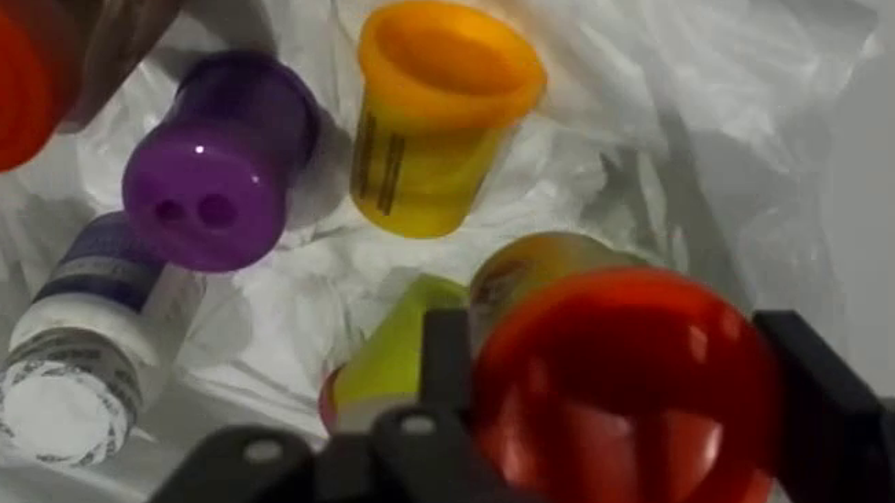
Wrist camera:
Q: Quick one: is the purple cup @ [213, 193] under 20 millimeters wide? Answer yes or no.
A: no
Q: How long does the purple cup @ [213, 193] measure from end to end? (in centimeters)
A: approximately 7.0 centimeters
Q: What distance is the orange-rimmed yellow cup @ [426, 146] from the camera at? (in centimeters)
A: approximately 26.8 centimeters
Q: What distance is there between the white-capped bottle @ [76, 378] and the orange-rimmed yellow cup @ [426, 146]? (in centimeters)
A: approximately 11.5 centimeters
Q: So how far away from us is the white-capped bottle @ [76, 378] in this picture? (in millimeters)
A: approximately 276 millimeters
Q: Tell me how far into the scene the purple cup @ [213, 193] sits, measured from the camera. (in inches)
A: approximately 10.6 inches
